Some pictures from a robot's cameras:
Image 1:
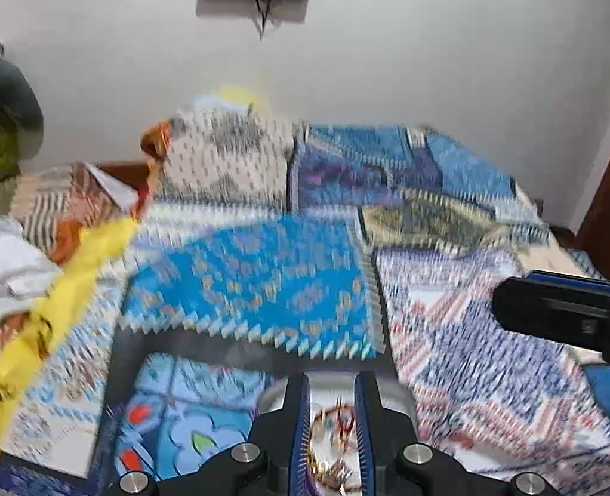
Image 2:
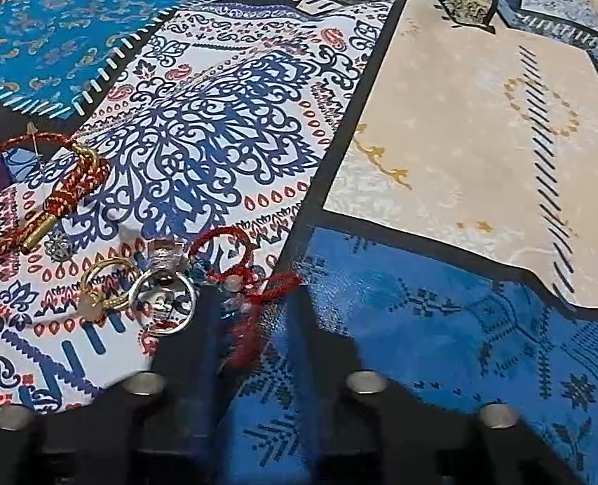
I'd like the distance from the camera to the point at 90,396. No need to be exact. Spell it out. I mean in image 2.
one hundred one millimetres
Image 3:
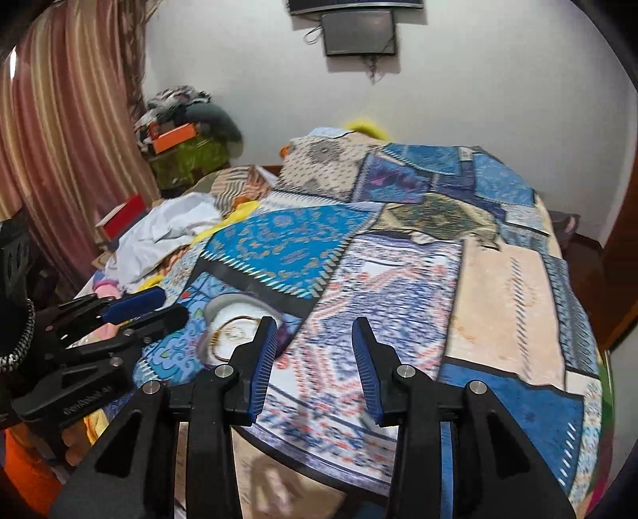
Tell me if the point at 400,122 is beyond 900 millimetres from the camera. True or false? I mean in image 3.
true
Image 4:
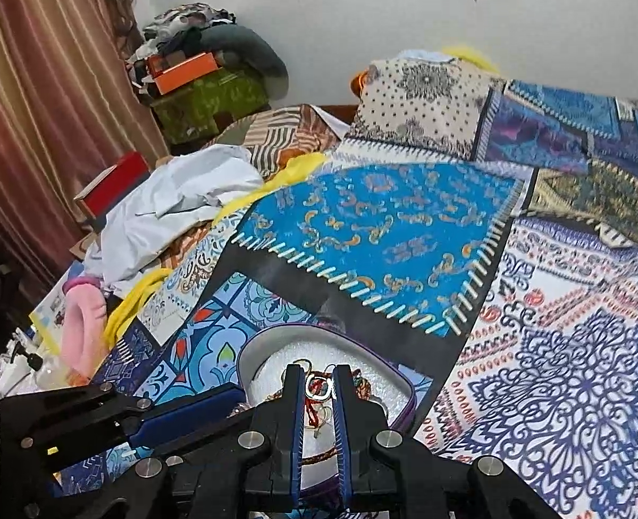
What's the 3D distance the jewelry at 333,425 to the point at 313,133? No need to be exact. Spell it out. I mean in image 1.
six hundred sixty millimetres
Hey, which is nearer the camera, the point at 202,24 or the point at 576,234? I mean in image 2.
the point at 576,234
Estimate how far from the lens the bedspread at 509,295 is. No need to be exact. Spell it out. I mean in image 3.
two hundred forty-three millimetres
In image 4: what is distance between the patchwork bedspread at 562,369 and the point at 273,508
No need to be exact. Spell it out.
one hundred sixty millimetres
